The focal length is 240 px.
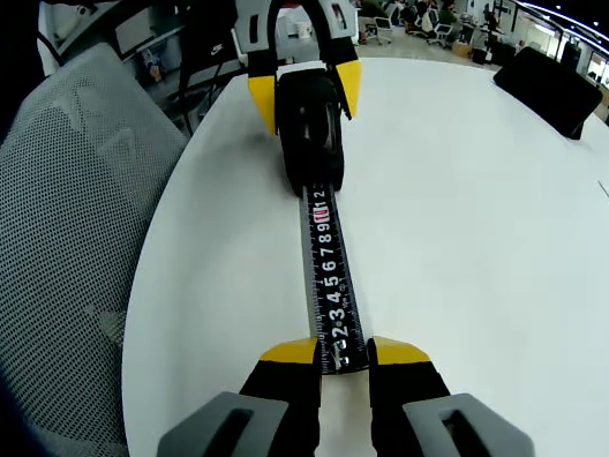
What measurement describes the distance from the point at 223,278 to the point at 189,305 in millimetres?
32

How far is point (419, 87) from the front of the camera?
318 millimetres

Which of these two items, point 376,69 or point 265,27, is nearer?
point 265,27

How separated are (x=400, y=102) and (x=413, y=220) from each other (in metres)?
0.21

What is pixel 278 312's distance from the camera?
142mm

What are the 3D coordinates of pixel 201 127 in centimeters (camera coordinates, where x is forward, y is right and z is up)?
(31.2, -15.4, 14.3)

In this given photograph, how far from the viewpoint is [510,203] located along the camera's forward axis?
0.16 m

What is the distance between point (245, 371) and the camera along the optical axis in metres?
0.12

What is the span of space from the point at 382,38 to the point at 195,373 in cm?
479.2

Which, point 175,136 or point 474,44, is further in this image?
point 474,44

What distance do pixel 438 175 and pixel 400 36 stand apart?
17.483 feet

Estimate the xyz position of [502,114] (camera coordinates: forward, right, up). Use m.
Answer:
(0.257, 0.301, 0.180)

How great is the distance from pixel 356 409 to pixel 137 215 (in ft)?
0.85

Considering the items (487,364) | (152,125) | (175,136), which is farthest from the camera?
(175,136)

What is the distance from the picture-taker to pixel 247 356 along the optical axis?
12.8cm

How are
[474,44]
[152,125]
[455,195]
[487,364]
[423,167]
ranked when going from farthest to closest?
[474,44] > [152,125] > [423,167] > [455,195] > [487,364]

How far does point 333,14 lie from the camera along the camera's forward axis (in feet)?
0.44

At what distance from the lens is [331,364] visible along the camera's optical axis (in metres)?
0.11

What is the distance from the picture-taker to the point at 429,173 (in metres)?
0.19

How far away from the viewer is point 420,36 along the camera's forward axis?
329.7 cm

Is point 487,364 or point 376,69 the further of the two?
point 376,69

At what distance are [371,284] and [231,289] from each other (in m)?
0.09

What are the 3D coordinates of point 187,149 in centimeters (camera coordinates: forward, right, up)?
(28.0, -15.4, 9.9)
